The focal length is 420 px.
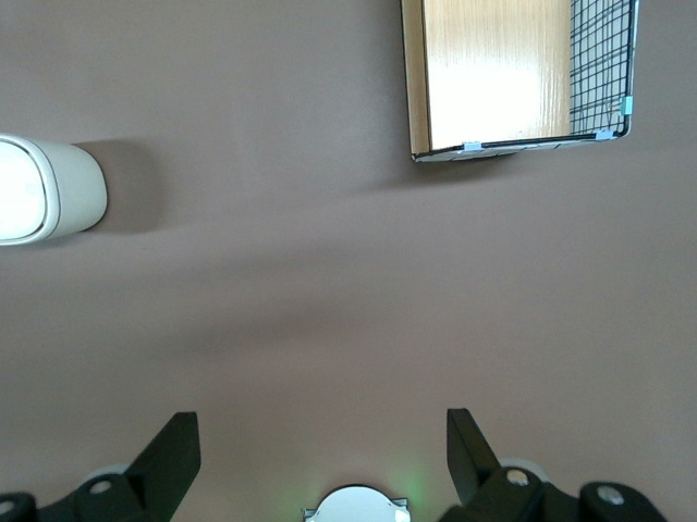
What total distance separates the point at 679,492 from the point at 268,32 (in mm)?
1027

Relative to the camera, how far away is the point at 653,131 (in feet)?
2.016

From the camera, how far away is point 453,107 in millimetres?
448

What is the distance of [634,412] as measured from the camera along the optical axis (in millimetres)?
711

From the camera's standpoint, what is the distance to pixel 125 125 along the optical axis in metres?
0.603

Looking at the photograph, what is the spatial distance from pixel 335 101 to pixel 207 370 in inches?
18.43

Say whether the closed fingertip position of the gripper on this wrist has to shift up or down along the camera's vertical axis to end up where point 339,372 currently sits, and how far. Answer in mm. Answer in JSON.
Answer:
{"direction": "down", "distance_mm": 128}

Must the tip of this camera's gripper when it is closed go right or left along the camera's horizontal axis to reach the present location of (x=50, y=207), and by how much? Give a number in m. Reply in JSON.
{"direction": "left", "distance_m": 0.352}

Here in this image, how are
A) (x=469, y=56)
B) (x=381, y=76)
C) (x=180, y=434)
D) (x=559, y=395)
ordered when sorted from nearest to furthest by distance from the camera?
(x=180, y=434)
(x=469, y=56)
(x=381, y=76)
(x=559, y=395)

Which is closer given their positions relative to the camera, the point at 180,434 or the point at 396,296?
the point at 180,434

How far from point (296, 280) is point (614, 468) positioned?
2.131 feet

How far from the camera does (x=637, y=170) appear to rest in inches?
24.66

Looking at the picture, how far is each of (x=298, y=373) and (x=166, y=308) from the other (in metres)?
0.236

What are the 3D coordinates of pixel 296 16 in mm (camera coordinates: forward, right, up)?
(576, -78, 340)

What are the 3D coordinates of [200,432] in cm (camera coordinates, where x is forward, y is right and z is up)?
(70.7, -25.8, -29.0)

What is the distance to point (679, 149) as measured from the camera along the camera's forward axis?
62.1cm

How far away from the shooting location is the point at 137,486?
4.09 inches

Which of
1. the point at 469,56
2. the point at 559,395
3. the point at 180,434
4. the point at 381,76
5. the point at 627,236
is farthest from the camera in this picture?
the point at 559,395

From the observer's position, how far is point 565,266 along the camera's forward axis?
2.153ft

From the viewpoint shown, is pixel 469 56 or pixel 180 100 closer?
pixel 469 56

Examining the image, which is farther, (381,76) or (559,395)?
(559,395)

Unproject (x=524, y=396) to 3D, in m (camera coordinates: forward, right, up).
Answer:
(0.701, 0.287, -0.227)

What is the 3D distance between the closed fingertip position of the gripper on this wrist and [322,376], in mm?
553

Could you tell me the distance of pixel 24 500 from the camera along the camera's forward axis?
0.092 metres

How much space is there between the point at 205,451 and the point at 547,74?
75.0cm

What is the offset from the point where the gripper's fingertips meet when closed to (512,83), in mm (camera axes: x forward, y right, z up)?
(289, 179, 244)

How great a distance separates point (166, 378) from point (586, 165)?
74.1 centimetres
